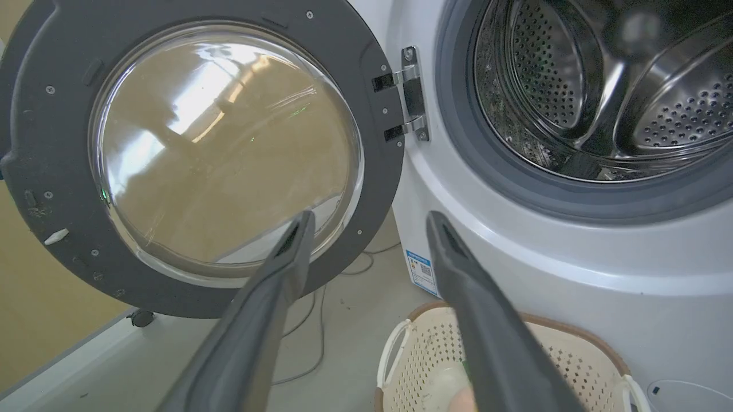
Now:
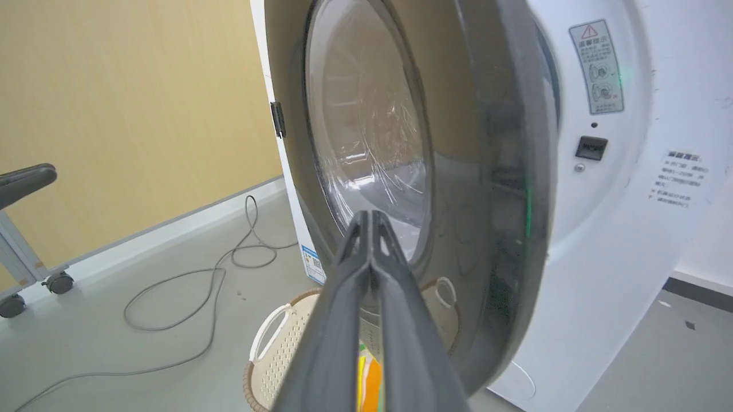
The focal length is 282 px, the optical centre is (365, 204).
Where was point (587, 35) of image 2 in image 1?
out of view
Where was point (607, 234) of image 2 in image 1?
out of view
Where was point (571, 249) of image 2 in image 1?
out of view
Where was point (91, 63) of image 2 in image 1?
hidden
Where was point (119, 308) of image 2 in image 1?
hidden
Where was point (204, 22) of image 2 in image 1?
hidden
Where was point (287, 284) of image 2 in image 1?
[391, 292]
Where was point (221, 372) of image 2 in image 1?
[337, 389]
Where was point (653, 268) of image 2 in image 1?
out of view
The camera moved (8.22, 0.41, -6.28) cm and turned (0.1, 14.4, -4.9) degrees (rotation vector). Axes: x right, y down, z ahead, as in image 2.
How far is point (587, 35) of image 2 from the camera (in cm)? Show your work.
Match in image 1: out of view, so can't triangulate
Depth ≈ 23.4 cm
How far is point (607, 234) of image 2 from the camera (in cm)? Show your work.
Match in image 1: out of view, so can't triangulate
Depth ≈ 27.5 cm
